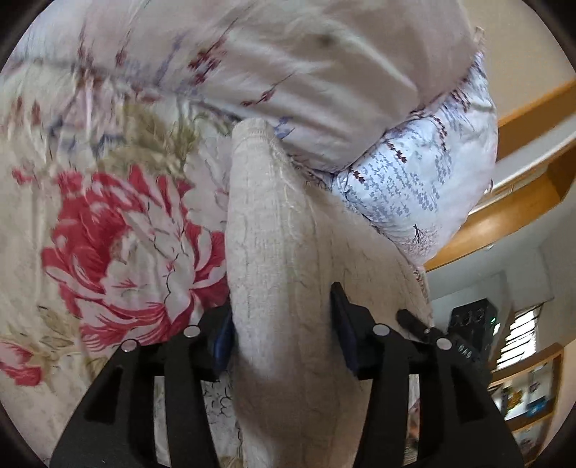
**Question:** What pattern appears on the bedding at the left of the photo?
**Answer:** A floral pattern with large red flowers

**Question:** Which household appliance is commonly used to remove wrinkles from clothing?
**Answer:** An iron

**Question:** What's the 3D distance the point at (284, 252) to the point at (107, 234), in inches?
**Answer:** 3.6 inches

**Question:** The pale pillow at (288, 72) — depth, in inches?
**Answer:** 5.2 inches

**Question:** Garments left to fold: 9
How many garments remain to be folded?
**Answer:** There are 9 garments left to fold.

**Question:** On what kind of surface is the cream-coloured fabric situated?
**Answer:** A bed with floral bedding

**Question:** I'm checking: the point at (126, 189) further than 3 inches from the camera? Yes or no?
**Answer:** yes

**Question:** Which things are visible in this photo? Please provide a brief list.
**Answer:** Floral bedding, pillows, cream fabric, black gripper fingers

